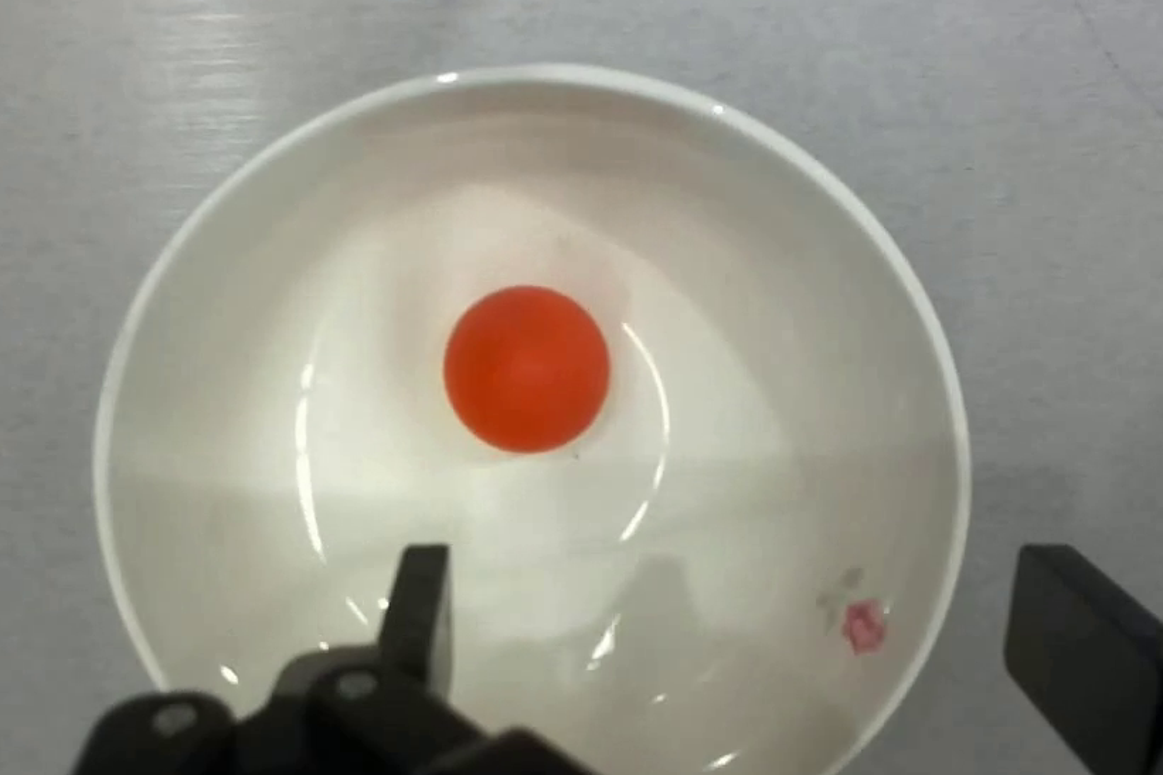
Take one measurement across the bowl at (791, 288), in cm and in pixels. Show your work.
True span ≈ 17.0 cm
Opposite edges: (126, 318), (966, 520)
Apparent span = √((966 − 126)² + (520 − 318)²) = 864 px
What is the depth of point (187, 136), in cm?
26.6
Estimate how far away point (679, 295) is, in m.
0.260
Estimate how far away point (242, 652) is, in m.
0.242
